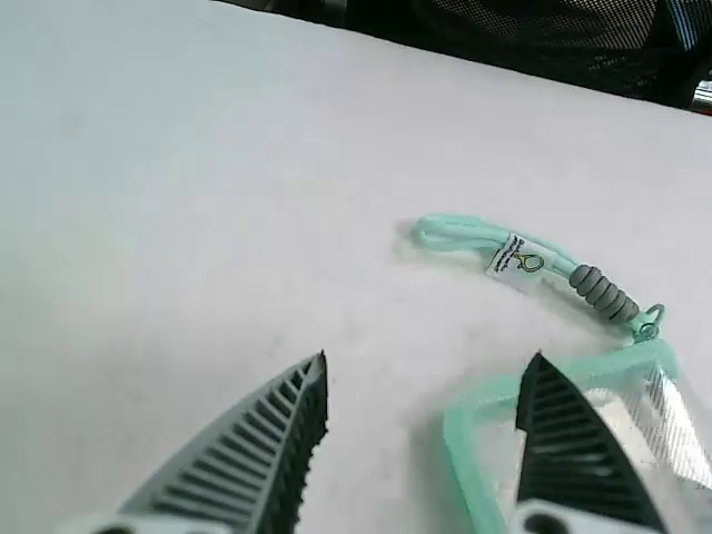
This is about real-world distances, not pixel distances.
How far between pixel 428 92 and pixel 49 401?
282 millimetres

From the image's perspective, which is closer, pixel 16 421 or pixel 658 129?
pixel 16 421

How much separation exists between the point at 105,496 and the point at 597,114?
354 mm

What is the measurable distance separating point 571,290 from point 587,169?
0.092 meters

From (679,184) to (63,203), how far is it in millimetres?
360

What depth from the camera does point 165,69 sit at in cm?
34.1

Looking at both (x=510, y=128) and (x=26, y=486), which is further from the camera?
(x=510, y=128)

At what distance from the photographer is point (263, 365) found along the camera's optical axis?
0.233m

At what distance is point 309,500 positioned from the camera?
0.204m

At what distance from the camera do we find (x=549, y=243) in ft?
0.903

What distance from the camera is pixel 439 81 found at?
349mm

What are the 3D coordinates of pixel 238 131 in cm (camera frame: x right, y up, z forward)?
(-7.5, 8.2, 31.3)

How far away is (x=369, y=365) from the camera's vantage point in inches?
9.27

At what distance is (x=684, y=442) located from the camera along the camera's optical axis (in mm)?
221

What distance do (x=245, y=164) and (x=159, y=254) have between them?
7.5 centimetres

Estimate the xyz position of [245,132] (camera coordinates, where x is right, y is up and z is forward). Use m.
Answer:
(-0.071, 0.082, 0.313)

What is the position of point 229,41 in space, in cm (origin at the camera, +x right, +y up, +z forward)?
(-9.2, 15.9, 36.1)

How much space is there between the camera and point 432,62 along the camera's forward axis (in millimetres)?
359

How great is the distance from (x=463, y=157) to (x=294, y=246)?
122 mm

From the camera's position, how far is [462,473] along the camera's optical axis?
0.211 m
